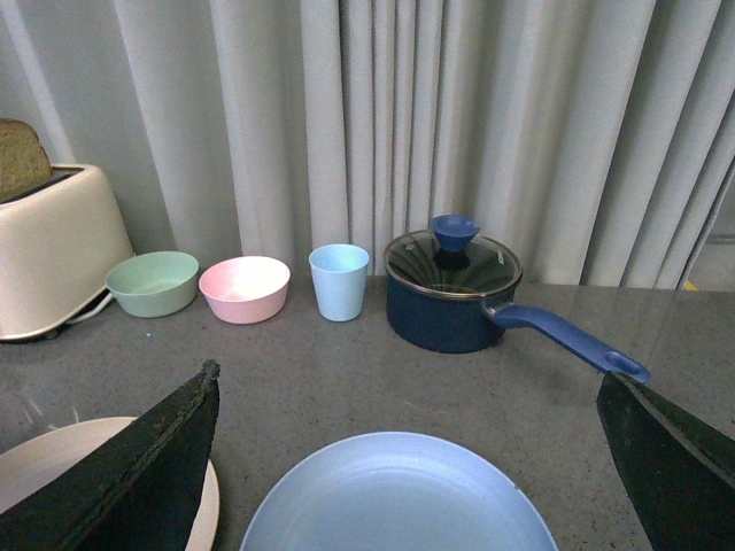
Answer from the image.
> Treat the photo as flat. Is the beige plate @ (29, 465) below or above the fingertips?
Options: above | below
below
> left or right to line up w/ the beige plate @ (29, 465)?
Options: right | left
left
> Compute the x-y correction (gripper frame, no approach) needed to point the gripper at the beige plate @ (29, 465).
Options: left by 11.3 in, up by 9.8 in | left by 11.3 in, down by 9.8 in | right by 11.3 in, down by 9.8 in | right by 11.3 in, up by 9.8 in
left by 11.3 in, down by 9.8 in
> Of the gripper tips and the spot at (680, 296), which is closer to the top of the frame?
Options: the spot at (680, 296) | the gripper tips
the spot at (680, 296)
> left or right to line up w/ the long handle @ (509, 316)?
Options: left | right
right
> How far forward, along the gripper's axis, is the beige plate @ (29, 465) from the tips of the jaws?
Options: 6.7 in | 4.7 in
6.7 in
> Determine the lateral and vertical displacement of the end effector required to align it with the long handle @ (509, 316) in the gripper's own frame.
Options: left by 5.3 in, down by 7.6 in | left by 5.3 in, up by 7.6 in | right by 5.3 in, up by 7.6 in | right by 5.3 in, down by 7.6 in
right by 5.3 in, down by 7.6 in
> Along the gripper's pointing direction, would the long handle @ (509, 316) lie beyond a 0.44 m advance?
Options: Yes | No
No
